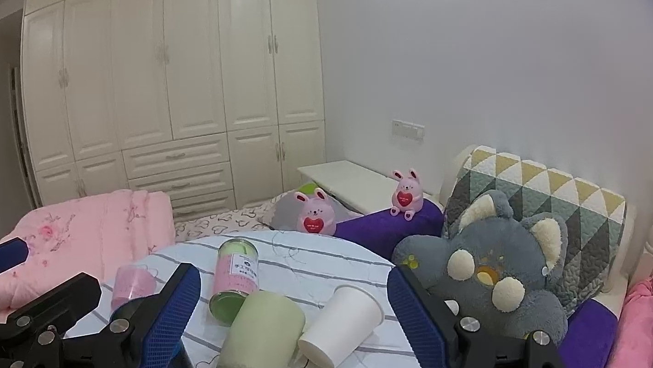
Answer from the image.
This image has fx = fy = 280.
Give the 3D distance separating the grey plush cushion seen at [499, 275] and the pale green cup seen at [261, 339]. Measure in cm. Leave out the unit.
66.7

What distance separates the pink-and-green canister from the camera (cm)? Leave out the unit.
34.9

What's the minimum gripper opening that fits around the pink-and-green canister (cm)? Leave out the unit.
6.1

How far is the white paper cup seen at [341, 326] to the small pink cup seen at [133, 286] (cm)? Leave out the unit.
29.2

